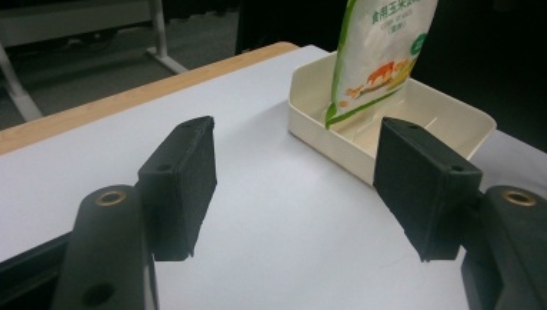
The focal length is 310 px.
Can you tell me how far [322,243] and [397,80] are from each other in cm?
22.2

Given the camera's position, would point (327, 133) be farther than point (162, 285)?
Yes

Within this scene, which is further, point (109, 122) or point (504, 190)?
point (109, 122)

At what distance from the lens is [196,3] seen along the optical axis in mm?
2461

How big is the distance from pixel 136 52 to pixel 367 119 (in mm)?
1952

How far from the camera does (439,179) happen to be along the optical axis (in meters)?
0.076

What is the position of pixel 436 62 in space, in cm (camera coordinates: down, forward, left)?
(-23.7, 78.2, -41.6)

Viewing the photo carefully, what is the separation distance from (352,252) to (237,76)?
376 mm

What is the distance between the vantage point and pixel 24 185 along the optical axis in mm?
330

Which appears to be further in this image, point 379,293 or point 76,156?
point 76,156

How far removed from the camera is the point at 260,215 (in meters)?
0.339

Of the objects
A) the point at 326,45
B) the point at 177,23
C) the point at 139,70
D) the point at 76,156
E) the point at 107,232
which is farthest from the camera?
the point at 177,23

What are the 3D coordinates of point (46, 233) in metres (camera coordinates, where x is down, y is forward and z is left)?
(0.074, 0.292, 0.213)

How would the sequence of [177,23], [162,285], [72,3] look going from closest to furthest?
[162,285]
[72,3]
[177,23]

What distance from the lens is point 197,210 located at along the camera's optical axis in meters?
0.089

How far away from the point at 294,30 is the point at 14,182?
132.3 cm

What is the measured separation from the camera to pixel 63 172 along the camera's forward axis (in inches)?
13.76

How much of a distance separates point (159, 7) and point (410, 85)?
5.602 feet

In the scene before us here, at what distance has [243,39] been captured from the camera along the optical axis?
159.6cm

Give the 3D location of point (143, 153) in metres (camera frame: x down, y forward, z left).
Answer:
(-0.002, 0.387, 0.161)

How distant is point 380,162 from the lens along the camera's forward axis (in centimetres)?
10.4

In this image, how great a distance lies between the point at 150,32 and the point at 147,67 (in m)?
0.544

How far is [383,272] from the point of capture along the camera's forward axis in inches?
12.05
